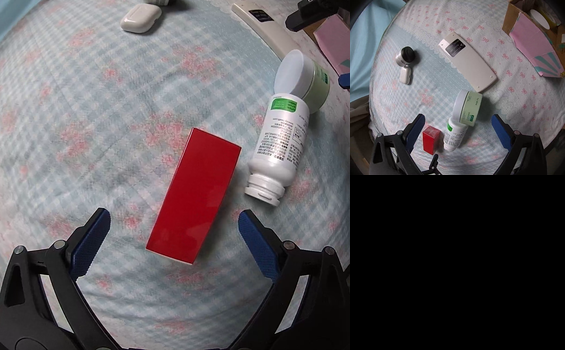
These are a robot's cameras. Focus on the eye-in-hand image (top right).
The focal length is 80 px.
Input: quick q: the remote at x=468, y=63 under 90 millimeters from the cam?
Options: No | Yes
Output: No
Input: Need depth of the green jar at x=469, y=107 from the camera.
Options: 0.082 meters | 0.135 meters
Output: 0.135 meters
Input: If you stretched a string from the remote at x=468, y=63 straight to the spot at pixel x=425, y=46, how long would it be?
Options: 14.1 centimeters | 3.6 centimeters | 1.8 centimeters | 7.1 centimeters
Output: 14.1 centimeters
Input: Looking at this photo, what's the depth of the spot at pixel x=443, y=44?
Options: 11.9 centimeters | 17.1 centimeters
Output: 17.1 centimeters
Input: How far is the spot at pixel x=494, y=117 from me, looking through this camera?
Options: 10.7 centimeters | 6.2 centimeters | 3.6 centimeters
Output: 10.7 centimeters
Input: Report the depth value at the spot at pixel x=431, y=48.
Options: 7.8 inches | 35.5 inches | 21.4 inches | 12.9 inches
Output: 7.8 inches
